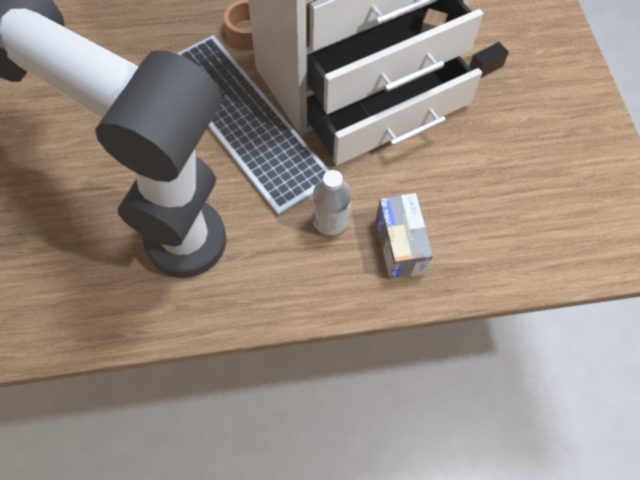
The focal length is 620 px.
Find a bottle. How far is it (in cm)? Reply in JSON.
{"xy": [331, 205], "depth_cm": 102.5}
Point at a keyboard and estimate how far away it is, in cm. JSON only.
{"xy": [257, 132], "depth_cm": 120.5}
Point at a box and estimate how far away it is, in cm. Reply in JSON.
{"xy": [403, 236], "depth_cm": 104.2}
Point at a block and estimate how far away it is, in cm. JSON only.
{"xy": [489, 59], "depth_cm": 125.6}
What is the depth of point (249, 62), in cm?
130.3
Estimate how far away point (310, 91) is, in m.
1.122
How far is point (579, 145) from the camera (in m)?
1.222
